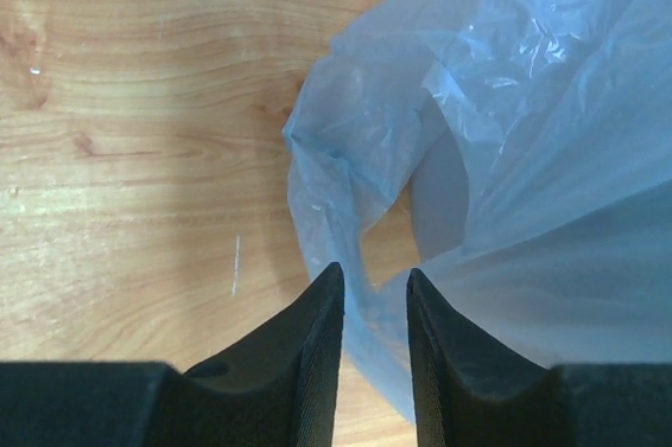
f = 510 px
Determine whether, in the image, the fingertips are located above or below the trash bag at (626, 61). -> below
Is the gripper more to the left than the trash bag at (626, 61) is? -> yes
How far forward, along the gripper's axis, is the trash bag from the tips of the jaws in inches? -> 4.2
